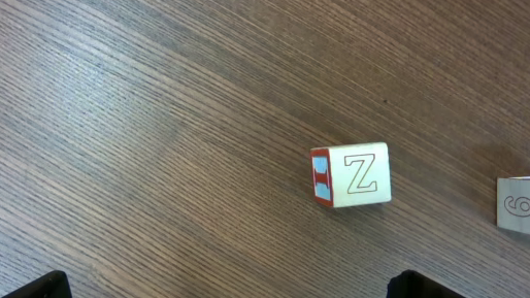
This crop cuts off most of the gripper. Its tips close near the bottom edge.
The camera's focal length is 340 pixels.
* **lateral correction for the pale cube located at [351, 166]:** right
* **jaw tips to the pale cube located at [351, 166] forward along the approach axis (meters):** 0.08
